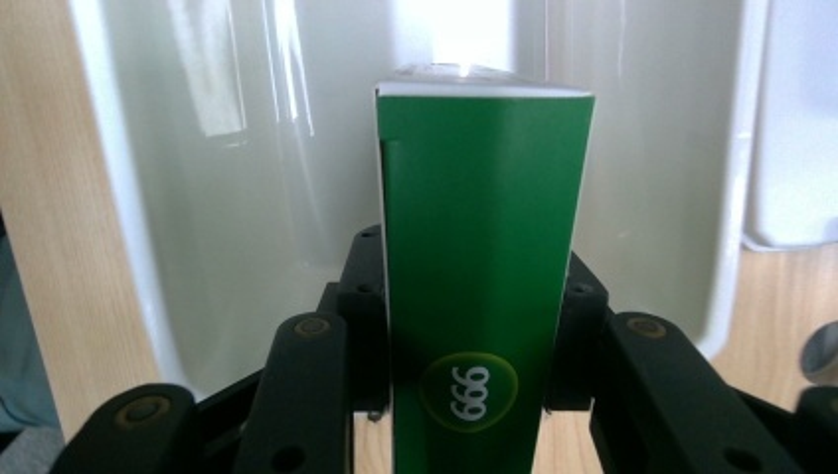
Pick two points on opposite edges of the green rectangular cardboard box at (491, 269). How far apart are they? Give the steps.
True size ≈ 3.0 cm
Endpoints: (388, 269), (566, 269)
Apparent size = 566 - 388 = 178 px
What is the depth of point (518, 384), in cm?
7.9
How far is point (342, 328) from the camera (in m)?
0.076
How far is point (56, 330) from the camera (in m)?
0.256
